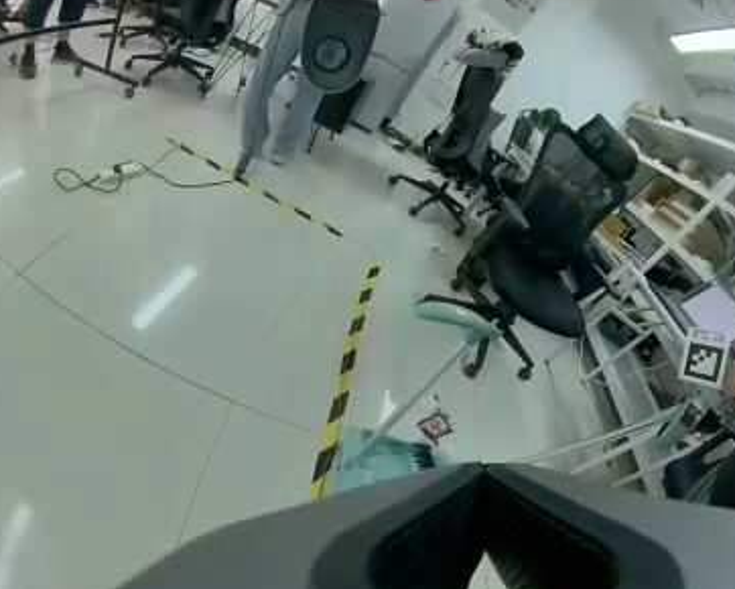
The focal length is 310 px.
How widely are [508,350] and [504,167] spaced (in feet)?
4.808

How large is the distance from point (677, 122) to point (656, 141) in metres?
0.449

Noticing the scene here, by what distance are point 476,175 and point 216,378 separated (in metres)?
1.839

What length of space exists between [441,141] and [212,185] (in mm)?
1343

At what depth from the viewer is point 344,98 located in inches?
94.12

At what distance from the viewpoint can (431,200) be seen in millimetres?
2134

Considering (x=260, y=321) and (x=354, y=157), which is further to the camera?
(x=354, y=157)

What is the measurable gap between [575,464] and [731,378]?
3.815 feet

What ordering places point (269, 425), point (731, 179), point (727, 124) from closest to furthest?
point (269, 425) < point (731, 179) < point (727, 124)

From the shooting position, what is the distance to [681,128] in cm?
155.8

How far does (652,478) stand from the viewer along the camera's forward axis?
0.861 m

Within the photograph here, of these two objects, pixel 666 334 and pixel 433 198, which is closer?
pixel 666 334

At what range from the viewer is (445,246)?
1.983 metres

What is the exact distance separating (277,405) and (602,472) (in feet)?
4.934

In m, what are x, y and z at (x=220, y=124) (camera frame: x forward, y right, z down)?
(1.840, -0.955, -1.025)

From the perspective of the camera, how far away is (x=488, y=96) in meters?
1.564

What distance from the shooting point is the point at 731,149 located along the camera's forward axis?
3.361ft

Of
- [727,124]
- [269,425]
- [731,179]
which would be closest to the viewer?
[269,425]

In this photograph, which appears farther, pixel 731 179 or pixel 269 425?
pixel 731 179

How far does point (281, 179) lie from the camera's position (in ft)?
5.534

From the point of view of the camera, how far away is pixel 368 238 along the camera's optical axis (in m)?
1.647

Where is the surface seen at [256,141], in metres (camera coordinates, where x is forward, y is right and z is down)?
(1.655, -0.629, -0.816)

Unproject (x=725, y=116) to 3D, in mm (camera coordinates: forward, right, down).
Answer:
(1517, 3424, -2063)
